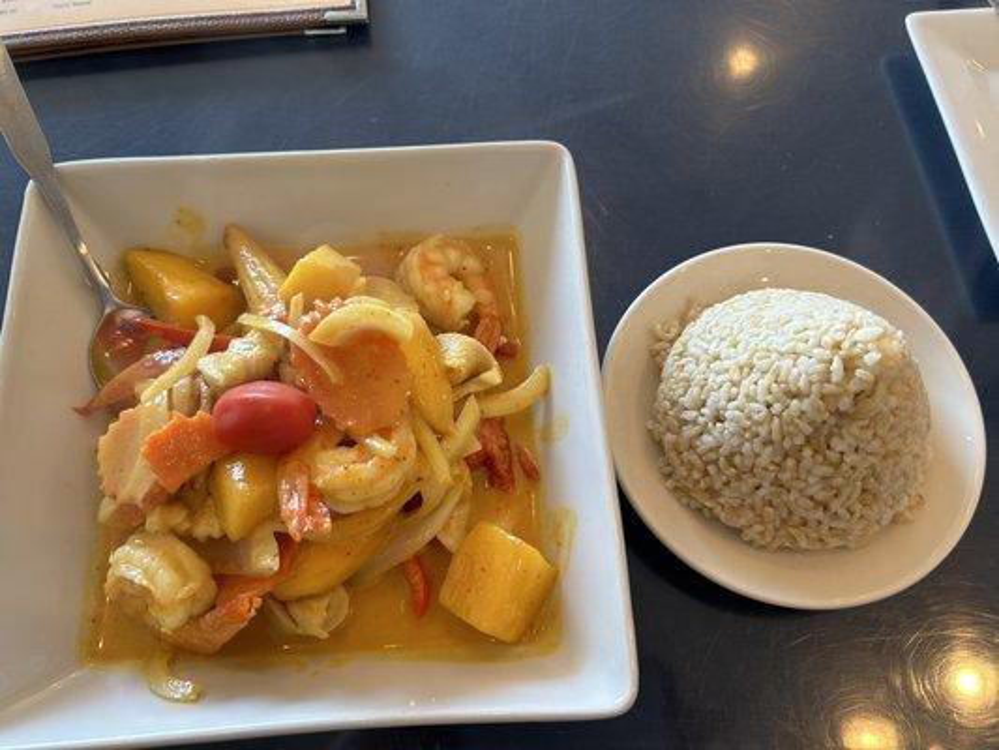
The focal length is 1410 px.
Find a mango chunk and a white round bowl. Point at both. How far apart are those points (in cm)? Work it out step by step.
Mango chunk: pixel (497, 582), depth ~ 49.3 cm
White round bowl: pixel (720, 540), depth ~ 53.0 cm
Difference across the image ~ 8.4 cm
Depth difference = 53.0 - 49.3 = 3.7 cm
Total distance = sqrt(difference across the image**2 + depth difference**2) = sqrt(8.4**2 + 3.7**2) = 9.2 cm
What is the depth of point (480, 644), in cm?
50.0
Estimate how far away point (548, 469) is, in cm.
53.1
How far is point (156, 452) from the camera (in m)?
0.474
